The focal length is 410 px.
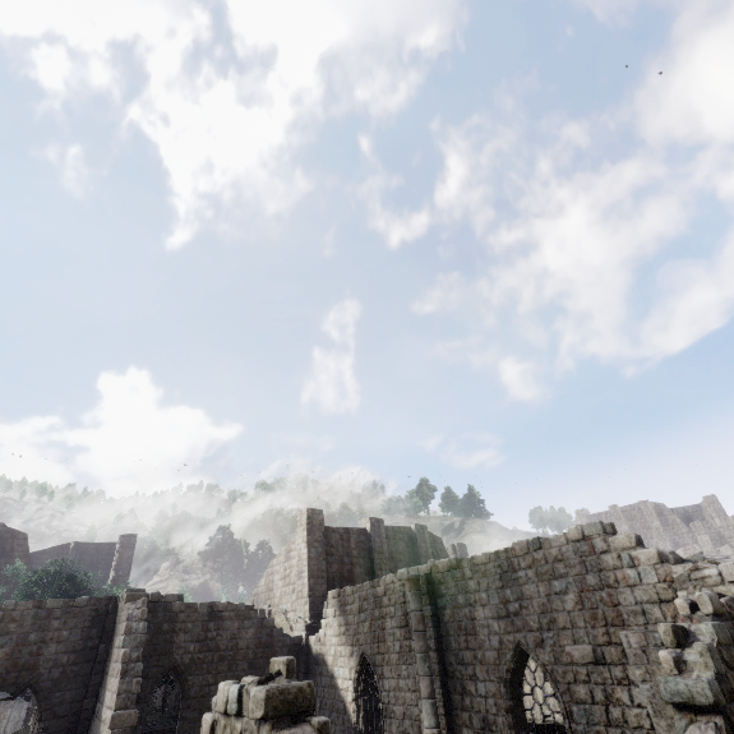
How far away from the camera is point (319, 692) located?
19.6 metres

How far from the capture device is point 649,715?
9.71 meters

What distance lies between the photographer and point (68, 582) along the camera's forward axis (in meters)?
27.2

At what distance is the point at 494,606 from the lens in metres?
13.6

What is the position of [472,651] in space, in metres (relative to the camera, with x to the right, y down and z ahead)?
(3.56, 9.73, 13.79)

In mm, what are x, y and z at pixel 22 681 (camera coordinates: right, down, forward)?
(-13271, 12157, 15113)

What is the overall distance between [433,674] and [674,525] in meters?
66.0

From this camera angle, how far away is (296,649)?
21.3 metres

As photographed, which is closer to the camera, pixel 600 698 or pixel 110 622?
pixel 600 698

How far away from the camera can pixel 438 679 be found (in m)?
14.2

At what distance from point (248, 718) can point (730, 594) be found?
1021 centimetres

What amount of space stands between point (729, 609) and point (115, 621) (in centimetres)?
2117

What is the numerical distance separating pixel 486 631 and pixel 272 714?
10519mm

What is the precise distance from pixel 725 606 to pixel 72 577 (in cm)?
3502

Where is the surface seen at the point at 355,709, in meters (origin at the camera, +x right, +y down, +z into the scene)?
(-0.53, 14.89, 17.40)

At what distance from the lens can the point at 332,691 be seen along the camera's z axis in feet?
61.9

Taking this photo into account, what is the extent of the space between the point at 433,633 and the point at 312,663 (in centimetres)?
968

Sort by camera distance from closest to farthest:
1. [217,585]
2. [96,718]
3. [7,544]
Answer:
[96,718] → [7,544] → [217,585]

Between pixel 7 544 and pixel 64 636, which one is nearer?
pixel 64 636

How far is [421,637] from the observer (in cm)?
1503

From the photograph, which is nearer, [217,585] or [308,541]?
[308,541]

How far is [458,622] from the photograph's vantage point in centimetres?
1456

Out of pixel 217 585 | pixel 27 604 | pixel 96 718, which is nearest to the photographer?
pixel 96 718
